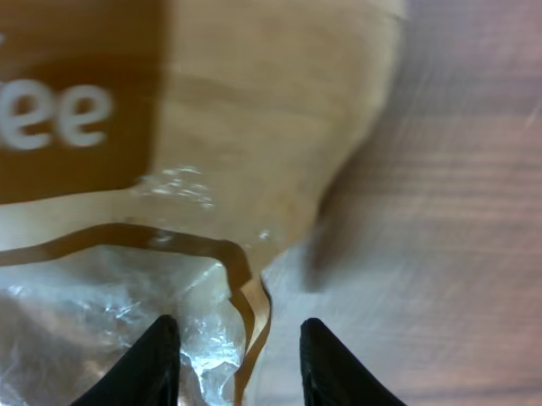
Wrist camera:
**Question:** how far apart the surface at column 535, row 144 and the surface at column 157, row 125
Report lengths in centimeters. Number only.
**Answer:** 9.1

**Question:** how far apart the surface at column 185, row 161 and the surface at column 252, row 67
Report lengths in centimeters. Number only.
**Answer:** 2.9

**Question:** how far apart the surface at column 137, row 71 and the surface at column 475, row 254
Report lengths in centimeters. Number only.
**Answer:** 9.9

